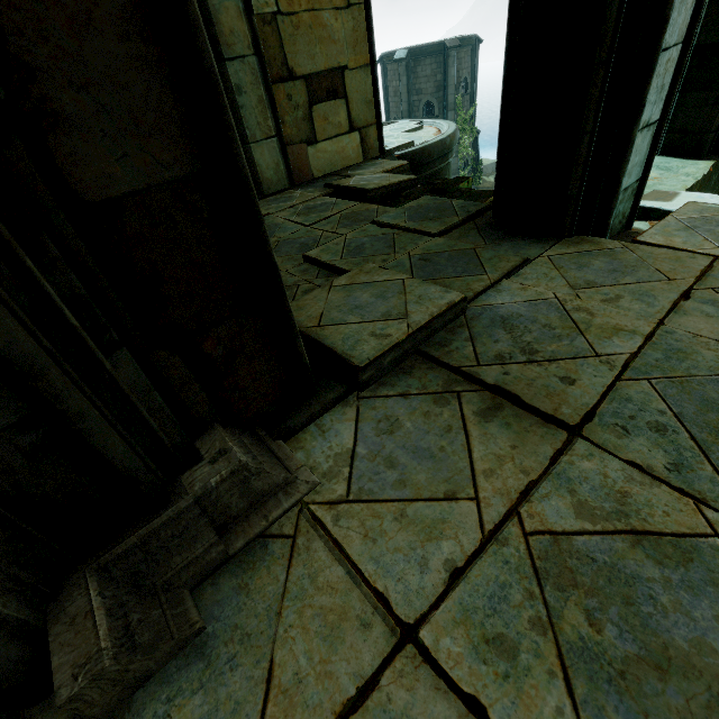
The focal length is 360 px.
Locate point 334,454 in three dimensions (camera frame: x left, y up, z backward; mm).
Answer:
(102, -385, -1457)

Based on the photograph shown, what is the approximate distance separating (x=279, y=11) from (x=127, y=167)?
514cm

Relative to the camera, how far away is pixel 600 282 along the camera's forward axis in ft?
6.97

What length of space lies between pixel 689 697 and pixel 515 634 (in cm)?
35

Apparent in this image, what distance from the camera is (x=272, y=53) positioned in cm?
455

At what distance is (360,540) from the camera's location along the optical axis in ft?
3.86

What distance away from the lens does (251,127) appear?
4.66 m

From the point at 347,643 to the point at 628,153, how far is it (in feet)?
9.66

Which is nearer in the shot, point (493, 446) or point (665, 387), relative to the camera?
point (493, 446)

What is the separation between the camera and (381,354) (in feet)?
5.57

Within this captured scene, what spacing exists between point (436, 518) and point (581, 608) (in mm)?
430

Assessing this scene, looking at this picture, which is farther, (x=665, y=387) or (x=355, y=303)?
(x=355, y=303)

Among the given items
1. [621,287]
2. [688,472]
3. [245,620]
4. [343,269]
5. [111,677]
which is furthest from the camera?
[343,269]

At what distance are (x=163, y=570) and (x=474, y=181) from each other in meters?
34.9

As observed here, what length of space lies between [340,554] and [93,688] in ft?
2.20

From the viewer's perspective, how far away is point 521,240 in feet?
8.79

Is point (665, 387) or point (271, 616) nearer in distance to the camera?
point (271, 616)

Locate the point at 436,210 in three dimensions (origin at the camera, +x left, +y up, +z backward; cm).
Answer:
(-71, 138, -334)

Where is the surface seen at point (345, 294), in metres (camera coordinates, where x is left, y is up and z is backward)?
(0.08, 0.39, -2.16)

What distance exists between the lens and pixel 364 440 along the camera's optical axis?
1486mm

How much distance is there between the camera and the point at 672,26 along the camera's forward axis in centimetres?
199

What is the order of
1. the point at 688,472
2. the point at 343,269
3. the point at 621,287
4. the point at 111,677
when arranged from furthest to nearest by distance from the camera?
the point at 343,269, the point at 621,287, the point at 688,472, the point at 111,677

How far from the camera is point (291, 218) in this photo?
165 inches
